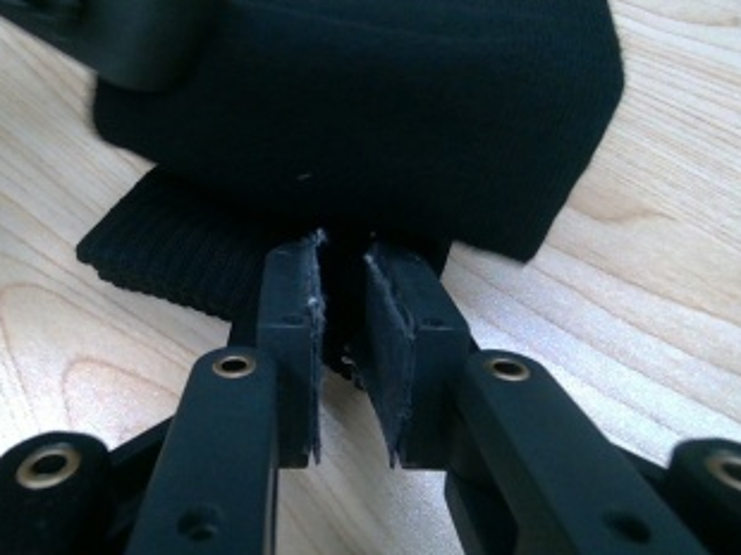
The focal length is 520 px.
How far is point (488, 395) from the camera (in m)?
0.061
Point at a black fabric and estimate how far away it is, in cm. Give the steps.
Position in the image: (388, 108)
Edge pixels: (96, 122), (605, 122)
Apparent size = 605 - 96 = 509 px
Real size ~ 8.9 cm
Distance from the camera = focal length * real size / apparent size = 520 * 8.9 / 509 = 9.1 cm
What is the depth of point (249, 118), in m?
0.091
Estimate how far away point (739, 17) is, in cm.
17.4
